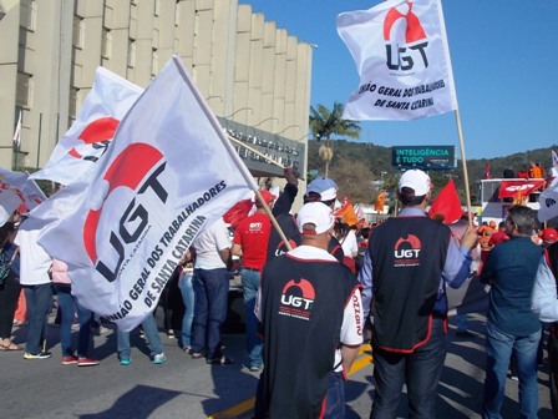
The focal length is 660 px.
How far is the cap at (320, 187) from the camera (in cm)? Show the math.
Edges: (306, 188), (337, 188)
Physical size across the line of sight ≈ 19.2 cm
Apparent size = 337 − 306 = 31 px
Distance from the camera = focal length × physical size / apparent size = 660 × 19.2 / 31 = 408.8 cm
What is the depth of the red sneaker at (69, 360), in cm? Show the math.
Edges: (61, 360), (77, 360)
Physical size across the line of sight ≈ 16.9 cm
Apparent size = 77 − 61 = 16 px
Distance from the camera = focal length × physical size / apparent size = 660 × 16.9 / 16 = 697.1 cm
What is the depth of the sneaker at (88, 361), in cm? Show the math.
Edges: (76, 362), (99, 362)
Physical size across the line of sight ≈ 23.3 cm
Apparent size = 99 − 76 = 23 px
Distance from the camera = focal length × physical size / apparent size = 660 × 23.3 / 23 = 668.6 cm
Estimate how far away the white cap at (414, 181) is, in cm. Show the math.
Edges: (398, 182), (430, 182)
Physical size across the line of sight ≈ 18.8 cm
Apparent size = 430 − 398 = 32 px
Distance from the camera = focal length × physical size / apparent size = 660 × 18.8 / 32 = 387.8 cm
